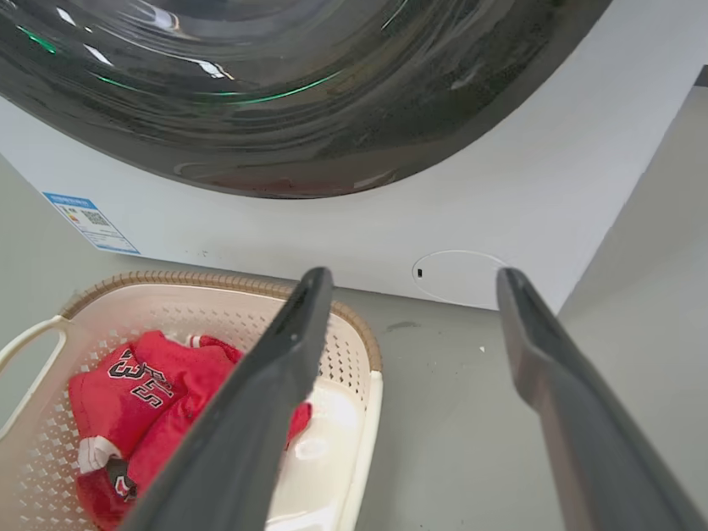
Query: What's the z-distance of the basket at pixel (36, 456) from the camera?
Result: 0.384 meters
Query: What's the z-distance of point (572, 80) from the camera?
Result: 0.228 meters
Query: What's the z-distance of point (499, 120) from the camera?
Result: 0.219 meters
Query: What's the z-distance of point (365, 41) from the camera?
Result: 0.230 meters
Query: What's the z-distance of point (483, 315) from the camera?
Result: 0.497 meters
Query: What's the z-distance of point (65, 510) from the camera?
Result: 0.390 meters
